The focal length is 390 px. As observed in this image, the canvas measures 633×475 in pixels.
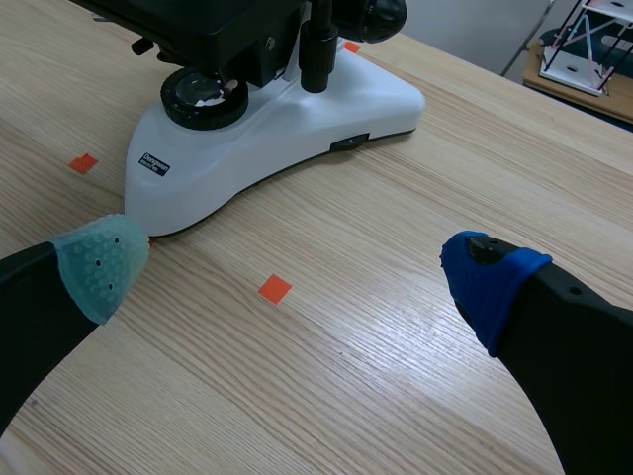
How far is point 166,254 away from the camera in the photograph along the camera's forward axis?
31.3 centimetres

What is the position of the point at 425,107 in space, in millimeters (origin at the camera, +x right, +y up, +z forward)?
(117, 146, 440)

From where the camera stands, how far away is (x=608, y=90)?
38.63 inches

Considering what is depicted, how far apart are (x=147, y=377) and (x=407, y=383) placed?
0.602 ft

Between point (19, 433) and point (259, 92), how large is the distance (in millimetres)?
288

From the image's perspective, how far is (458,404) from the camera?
27.7 centimetres

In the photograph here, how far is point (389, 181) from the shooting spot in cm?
37.7

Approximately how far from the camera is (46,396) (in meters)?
0.252

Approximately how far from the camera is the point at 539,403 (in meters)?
0.082

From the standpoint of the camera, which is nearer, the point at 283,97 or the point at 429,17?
the point at 283,97

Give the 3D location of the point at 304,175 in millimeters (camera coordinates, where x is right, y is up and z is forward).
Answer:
(-18, 57, 370)

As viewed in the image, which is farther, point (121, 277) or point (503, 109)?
point (503, 109)

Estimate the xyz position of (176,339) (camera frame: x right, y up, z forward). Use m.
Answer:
(-0.106, -0.076, 0.280)

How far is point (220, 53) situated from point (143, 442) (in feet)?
0.775

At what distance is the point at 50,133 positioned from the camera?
0.366 m

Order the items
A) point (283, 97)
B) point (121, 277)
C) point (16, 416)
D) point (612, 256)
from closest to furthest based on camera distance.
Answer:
point (121, 277) < point (16, 416) < point (283, 97) < point (612, 256)

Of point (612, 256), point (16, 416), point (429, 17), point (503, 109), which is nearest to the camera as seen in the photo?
point (16, 416)

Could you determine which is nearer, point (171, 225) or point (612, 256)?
point (171, 225)

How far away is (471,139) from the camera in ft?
1.377

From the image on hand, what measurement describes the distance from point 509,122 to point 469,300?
0.410 meters

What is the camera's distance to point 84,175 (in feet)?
1.131

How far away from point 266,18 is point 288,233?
175 mm

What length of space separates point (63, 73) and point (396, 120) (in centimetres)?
35.7
